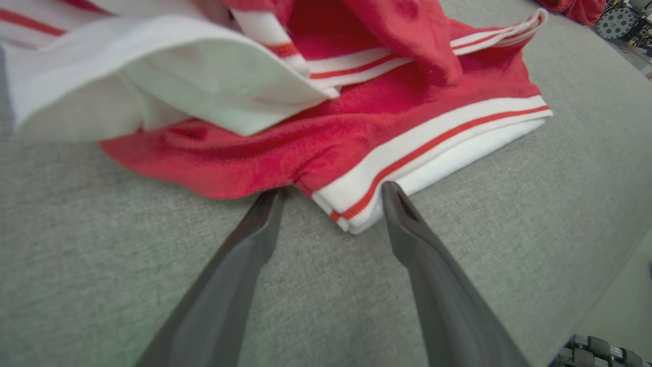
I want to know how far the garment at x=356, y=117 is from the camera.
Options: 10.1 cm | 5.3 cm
10.1 cm
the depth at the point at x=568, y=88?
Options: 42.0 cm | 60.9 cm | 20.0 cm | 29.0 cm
20.0 cm
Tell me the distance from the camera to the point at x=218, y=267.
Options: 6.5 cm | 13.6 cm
6.5 cm
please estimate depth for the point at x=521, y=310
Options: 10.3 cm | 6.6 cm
10.3 cm
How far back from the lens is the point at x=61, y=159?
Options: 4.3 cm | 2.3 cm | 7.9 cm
7.9 cm
